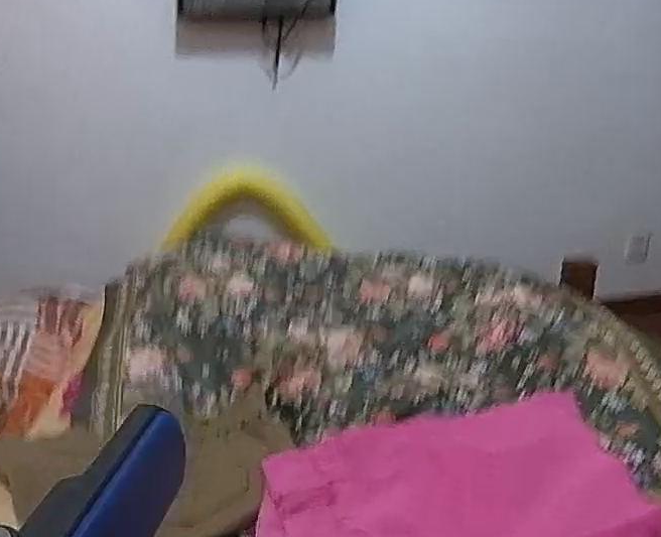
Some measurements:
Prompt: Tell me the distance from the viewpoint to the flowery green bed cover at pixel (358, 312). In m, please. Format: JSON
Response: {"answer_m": 0.86}

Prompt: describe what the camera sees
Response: A blurry indoor view of a dark floral cover with pink and olive cloth on it, a yellow arched object behind, and a pale wall with a dark object mounted up top.

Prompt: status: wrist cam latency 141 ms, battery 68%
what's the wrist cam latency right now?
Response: 141 ms

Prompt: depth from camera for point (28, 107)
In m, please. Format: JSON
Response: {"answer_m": 1.49}

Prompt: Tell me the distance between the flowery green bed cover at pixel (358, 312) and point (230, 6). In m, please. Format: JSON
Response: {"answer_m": 0.92}

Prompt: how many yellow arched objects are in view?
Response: Just one

